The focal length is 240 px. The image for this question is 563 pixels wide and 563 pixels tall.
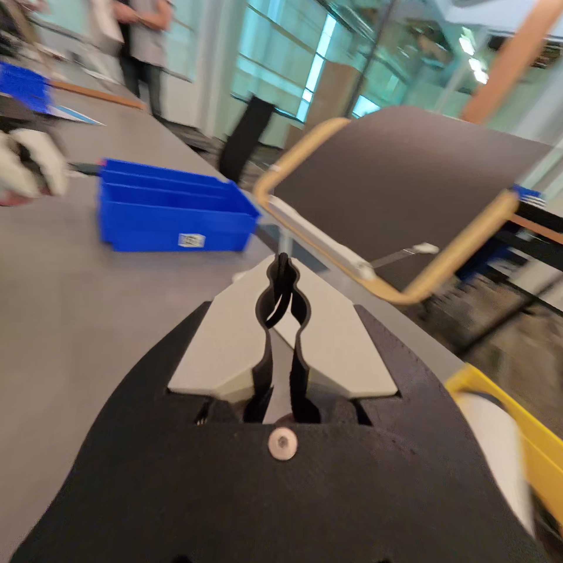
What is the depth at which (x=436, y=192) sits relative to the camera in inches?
13.29

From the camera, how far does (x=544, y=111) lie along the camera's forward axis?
8.397 ft

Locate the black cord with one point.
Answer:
[281, 292]

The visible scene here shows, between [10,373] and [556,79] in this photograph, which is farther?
[556,79]

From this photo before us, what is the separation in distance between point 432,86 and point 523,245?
14.978ft

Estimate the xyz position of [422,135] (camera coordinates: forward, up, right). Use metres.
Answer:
(0.404, 0.250, 0.241)

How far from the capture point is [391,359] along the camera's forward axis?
7.2 cm

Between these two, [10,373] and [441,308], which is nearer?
[10,373]

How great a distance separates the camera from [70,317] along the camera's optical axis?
31.4cm

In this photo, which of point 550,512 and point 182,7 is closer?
point 550,512

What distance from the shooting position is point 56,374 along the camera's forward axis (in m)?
0.259

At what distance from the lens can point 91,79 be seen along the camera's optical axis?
160.4 cm

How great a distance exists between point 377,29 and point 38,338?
7.022 feet

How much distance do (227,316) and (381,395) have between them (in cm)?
5.6

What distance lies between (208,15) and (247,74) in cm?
105.8

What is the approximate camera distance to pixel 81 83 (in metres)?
1.395

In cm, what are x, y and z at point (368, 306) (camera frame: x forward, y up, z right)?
(57.4, -6.1, 21.1)

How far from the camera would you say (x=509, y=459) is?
23.5 centimetres
